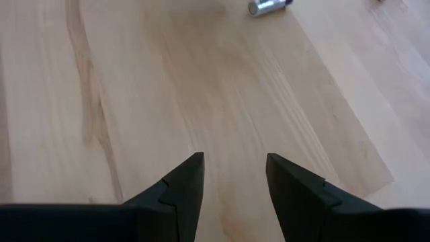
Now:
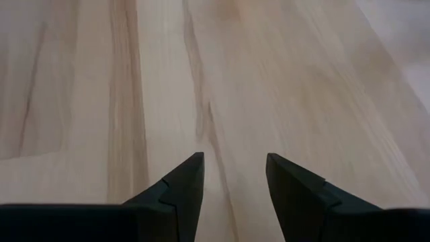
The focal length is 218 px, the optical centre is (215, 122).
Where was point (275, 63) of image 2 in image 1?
[180, 46]
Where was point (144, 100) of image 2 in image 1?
[10, 101]
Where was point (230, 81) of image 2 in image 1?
[126, 69]
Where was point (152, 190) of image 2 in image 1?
on the gripper
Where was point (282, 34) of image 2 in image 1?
[188, 13]
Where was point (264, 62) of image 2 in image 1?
[167, 45]
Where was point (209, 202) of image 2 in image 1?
hidden
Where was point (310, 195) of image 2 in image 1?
on the gripper
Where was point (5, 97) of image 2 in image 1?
out of view
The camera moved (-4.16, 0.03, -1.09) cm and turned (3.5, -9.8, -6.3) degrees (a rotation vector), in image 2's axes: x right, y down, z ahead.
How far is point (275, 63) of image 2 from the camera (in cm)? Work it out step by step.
Same point in image 1: (180, 46)
Lens distortion: small
Without the rotation = (180, 46) rotated by (-3.5, 9.8, 6.3) degrees = (225, 60)
Disparity in x = 225 − 275 = -50 px
Pixels from centre = 225 − 215 = 10 px
Depth = (focal length × move right − pixels from centre × move ahead) / disparity = (218 × (-4.16) − 10 × (-1.09)) / (-50) = (-906.88 − (-10.9)) / (-50) = -895.98 / (-50) = 17.9 cm
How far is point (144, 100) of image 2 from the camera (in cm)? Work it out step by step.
Same point in image 1: (10, 101)
Lens distortion: small
Without the rotation = (10, 101) rotated by (-3.5, 9.8, 6.3) degrees = (74, 99)
Disparity in x = 74 − 144 = -70 px
Pixels from centre = 74 − 215 = -141 px
Depth = (focal length × move right − pixels from centre × move ahead) / disparity = (218 × (-4.16) − (-141) × (-1.09)) / (-70) = (-906.88 − 153.69) / (-70) = -1060.57 / (-70) = 15.2 cm
